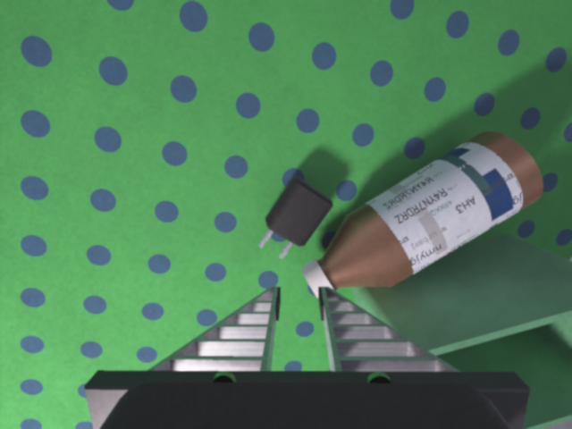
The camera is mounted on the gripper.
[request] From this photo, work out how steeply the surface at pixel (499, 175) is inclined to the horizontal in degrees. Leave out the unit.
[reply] 28
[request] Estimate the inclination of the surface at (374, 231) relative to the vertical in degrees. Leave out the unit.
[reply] 41
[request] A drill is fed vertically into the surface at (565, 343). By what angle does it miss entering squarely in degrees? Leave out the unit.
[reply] 90
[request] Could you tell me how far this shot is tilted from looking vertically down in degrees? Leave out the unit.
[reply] 20
